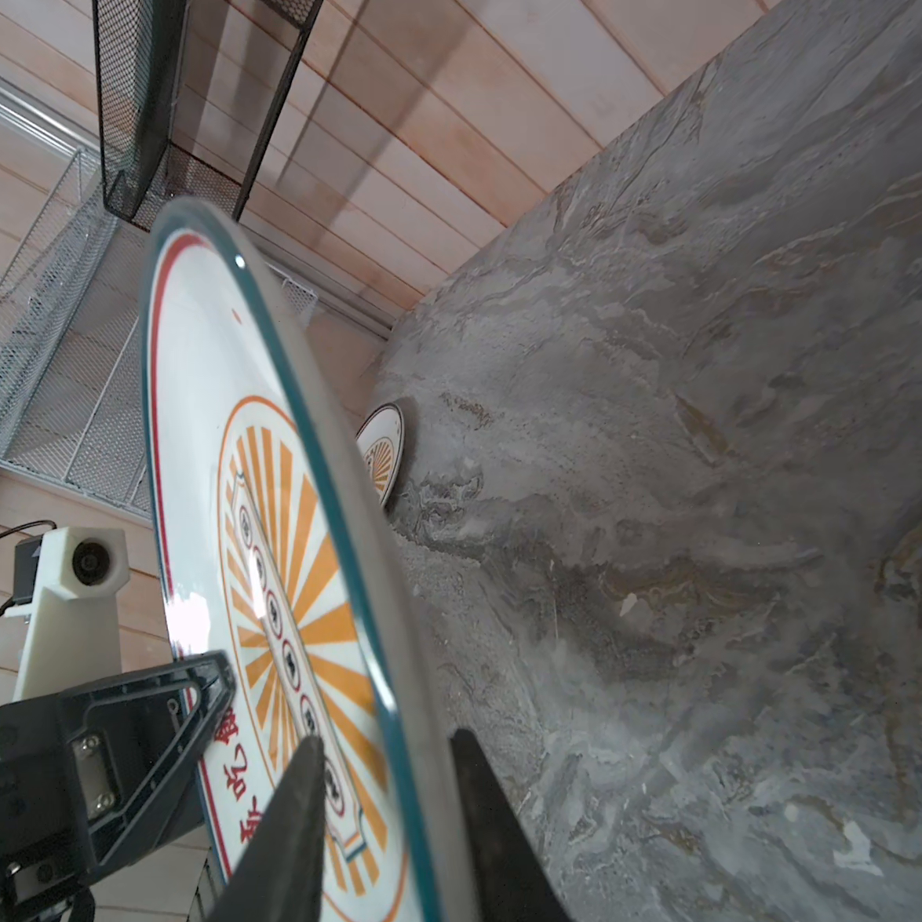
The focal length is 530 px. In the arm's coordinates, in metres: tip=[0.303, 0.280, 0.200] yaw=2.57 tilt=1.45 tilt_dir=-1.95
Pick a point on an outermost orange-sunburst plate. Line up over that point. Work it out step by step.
Outermost orange-sunburst plate: at (286, 593)
Where the gripper would land: (906, 904)
Error right in the picture ≈ -0.028 m
Error up in the picture ≈ 0.049 m
Picture right, in the arm's axes = (cos(yaw), sin(yaw)) = (cos(2.57), sin(2.57)) = (-0.841, 0.541)
Picture up, in the arm's axes = (-sin(yaw), cos(yaw)) = (-0.541, -0.841)
Move = error right × picture right + error up × picture up = -0.028 × (-0.841, 0.541) + 0.049 × (-0.541, -0.841) = (-0.003, -0.056) m
Target = tip + move = (0.303, 0.280) + (-0.003, -0.056) = (0.300, 0.224) m
Distance to move = √((-0.003)² + (-0.056)²) = 0.056 m
Already lined up (within 0.02 m)? 0.056 ≥ 0.02, so no
